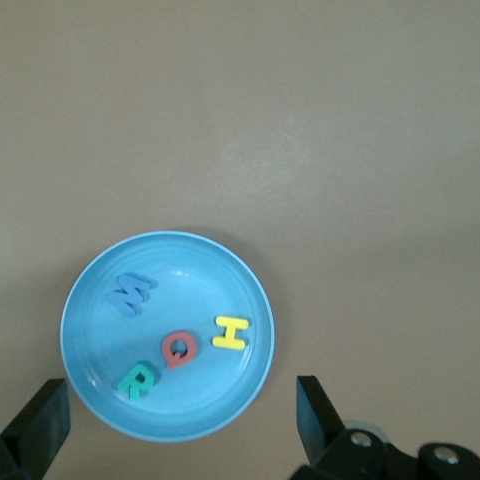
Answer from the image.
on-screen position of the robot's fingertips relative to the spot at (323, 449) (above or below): Above.
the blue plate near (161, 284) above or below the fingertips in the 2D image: Above.
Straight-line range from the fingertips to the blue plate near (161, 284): 8.4 inches.
